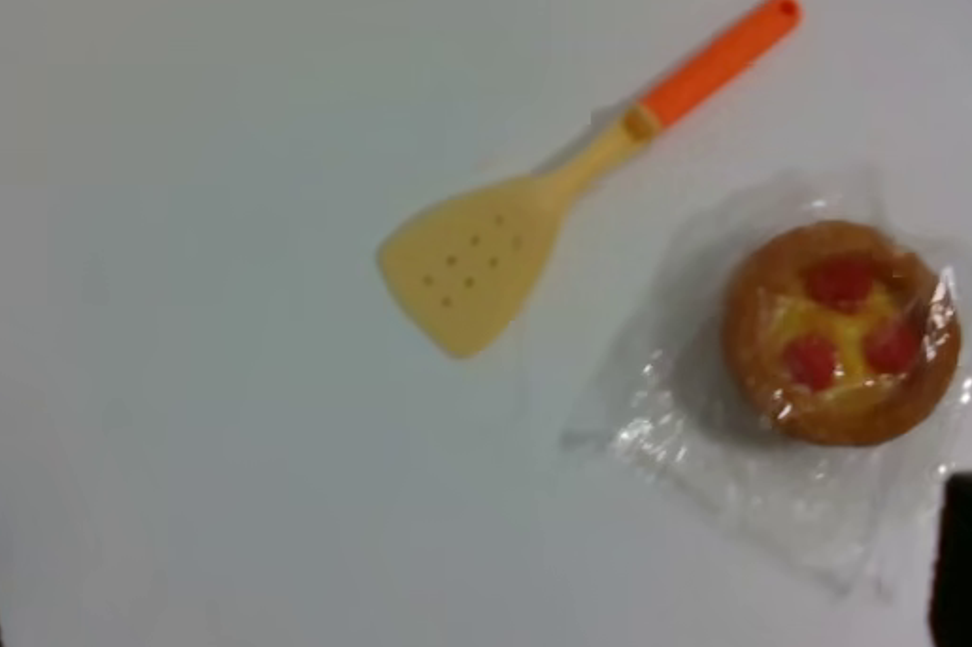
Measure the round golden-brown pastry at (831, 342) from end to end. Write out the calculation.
Real span ≈ 7.0 cm
Edge pixels: (762, 412), (917, 257)
Span in the image = √((917 − 762)² + (412 − 257)²) = 219 px
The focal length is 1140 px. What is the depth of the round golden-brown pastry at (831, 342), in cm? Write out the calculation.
Depth = focal length × real span ÷ span in the image = 1140 × 7.0 ÷ 219 = 36.4 cm
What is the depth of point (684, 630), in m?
0.384
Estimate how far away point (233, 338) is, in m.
0.407
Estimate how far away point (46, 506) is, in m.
0.391
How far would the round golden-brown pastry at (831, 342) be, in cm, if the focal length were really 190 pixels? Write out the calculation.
Depth = focal length × real span ÷ span in the image = 190 × 7.0 ÷ 219 = 6.1 cm
